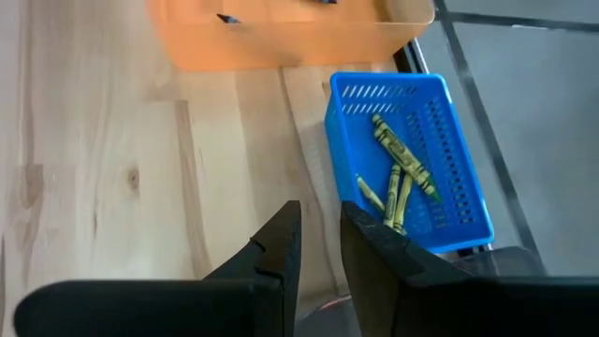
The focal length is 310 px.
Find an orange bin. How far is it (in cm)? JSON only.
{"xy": [292, 32], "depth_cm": 26.0}
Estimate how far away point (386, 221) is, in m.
0.26
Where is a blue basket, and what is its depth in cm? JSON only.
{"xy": [447, 226], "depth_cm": 27.3}
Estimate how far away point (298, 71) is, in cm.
31.0
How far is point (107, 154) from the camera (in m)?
0.24
